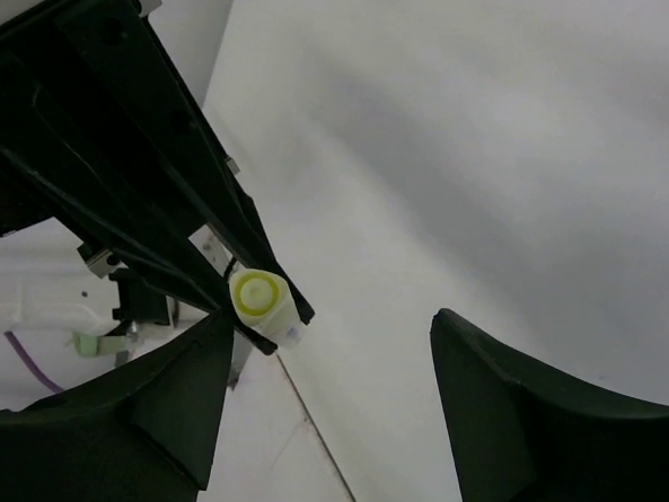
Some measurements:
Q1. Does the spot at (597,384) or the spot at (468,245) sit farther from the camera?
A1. spot at (468,245)

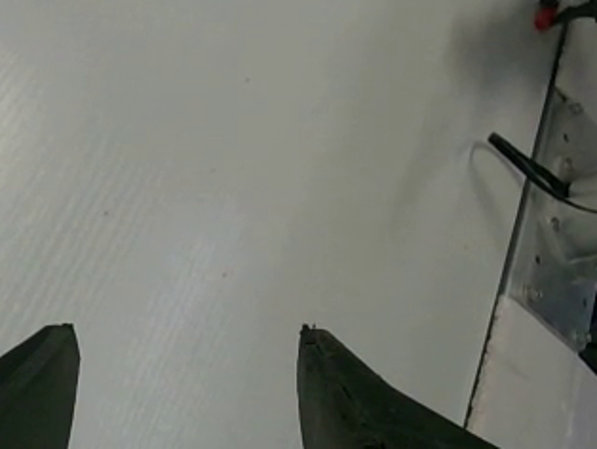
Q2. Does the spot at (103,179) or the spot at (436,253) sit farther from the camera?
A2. spot at (436,253)

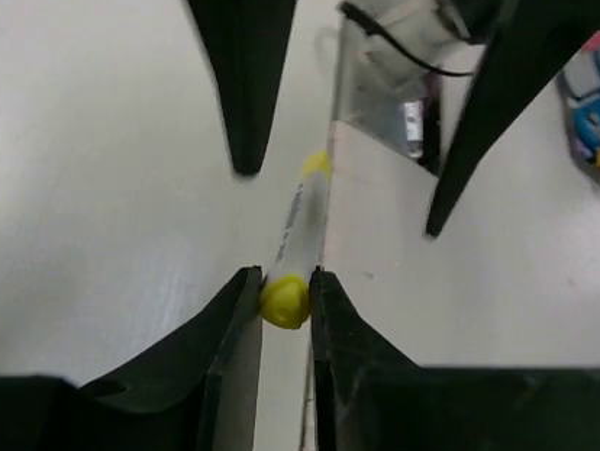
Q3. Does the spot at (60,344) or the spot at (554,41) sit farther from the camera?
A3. spot at (60,344)

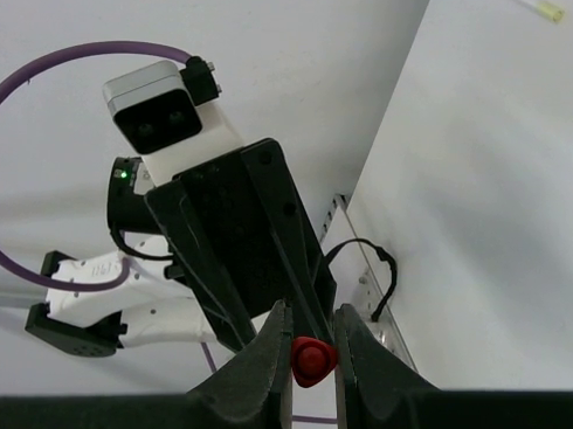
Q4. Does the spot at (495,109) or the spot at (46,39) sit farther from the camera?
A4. spot at (46,39)

